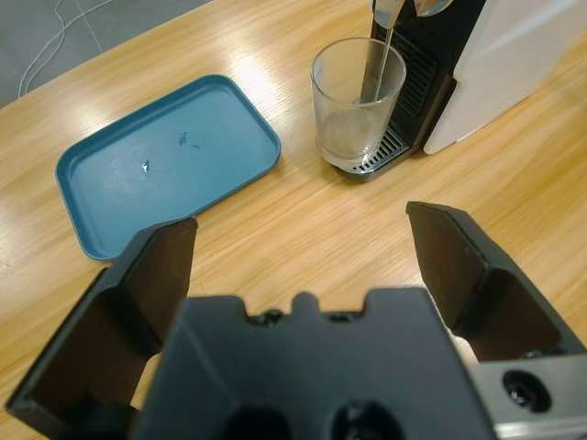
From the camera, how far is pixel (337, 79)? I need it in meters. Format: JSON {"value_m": 0.244}
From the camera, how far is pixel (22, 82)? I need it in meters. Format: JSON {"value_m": 1.501}
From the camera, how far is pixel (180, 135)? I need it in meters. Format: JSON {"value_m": 0.332}
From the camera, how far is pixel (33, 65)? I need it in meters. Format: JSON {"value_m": 1.548}
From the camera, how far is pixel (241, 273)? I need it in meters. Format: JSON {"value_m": 0.269}
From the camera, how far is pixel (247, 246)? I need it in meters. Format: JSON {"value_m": 0.279}
